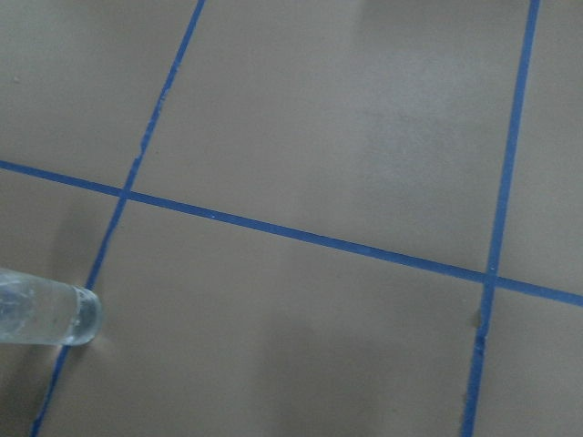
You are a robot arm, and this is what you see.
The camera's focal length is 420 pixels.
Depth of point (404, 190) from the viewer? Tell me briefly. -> The z-distance from the camera to point (404, 190) is 440 mm.
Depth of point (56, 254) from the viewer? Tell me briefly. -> The z-distance from the camera to point (56, 254) is 480 mm.
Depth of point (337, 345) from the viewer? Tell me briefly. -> The z-distance from the camera to point (337, 345) is 407 mm.
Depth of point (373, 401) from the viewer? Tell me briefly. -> The z-distance from the camera to point (373, 401) is 389 mm.
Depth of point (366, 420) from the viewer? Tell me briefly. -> The z-distance from the camera to point (366, 420) is 385 mm.
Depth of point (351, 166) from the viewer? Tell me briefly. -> The z-distance from the camera to point (351, 166) is 456 mm.
